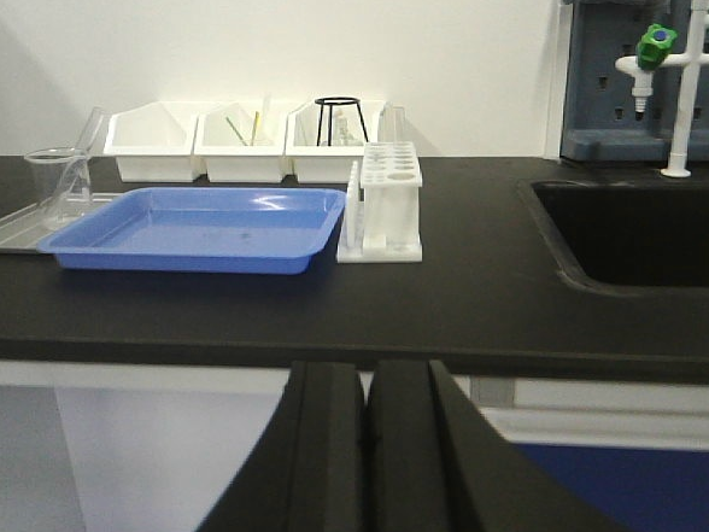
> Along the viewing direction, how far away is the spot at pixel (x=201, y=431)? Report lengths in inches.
40.8 in
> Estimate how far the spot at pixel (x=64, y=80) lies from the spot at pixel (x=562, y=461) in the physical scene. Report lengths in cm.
116.7 cm
